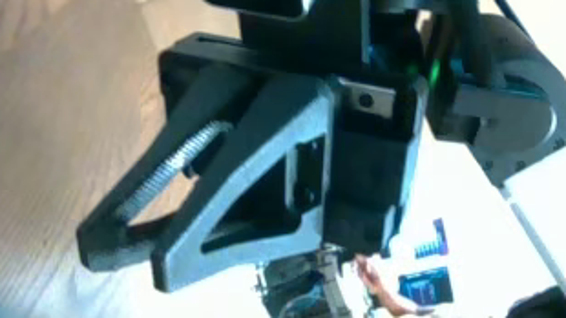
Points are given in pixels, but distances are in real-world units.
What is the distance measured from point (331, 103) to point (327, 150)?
17 millimetres

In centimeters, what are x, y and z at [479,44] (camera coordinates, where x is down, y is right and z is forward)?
(-5.6, 9.7, 28.8)

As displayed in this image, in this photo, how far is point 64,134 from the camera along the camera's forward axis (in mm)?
578

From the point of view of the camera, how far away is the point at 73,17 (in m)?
0.66

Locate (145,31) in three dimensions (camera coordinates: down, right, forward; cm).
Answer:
(-18.5, -20.0, 88.3)

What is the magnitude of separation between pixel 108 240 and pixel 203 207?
0.03 meters

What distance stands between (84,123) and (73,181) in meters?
0.08

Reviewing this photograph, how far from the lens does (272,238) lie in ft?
0.68

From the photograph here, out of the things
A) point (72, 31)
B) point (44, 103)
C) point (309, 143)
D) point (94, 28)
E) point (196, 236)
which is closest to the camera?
point (196, 236)

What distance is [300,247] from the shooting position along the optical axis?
0.718 ft

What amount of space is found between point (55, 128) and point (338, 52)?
41.7cm

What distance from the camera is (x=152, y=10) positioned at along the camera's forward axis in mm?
888

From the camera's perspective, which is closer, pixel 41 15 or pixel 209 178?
pixel 209 178

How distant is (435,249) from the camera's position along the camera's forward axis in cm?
312.2

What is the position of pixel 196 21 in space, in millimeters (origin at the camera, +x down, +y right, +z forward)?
(-205, -128, 896)

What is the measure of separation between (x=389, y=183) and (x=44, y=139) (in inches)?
16.23

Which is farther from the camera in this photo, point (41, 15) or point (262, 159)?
point (41, 15)

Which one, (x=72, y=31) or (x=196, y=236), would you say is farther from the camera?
(x=72, y=31)

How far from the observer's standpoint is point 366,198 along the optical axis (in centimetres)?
22.3

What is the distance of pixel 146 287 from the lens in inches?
26.32

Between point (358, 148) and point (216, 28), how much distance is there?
71.9cm

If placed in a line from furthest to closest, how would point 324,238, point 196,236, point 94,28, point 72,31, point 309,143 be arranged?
point 94,28, point 72,31, point 324,238, point 309,143, point 196,236

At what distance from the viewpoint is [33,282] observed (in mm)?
474
